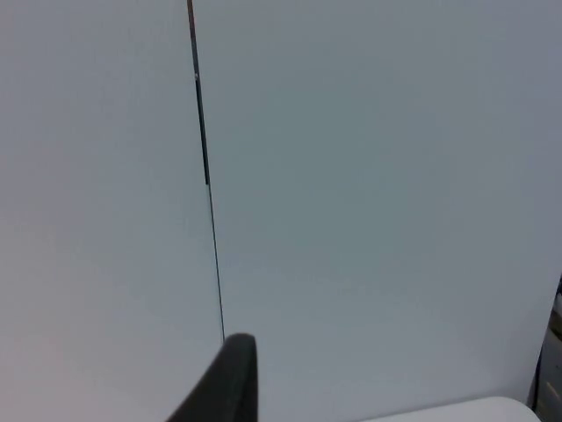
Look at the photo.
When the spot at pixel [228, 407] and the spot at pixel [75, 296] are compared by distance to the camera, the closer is the spot at pixel [228, 407].
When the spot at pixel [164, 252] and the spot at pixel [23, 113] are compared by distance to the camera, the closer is the spot at pixel [23, 113].
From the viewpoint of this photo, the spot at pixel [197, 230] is 465mm away.
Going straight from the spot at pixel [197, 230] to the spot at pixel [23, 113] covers 160mm.
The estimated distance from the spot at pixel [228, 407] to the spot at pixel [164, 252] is 398mm.
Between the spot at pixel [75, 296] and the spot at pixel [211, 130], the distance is 192mm.
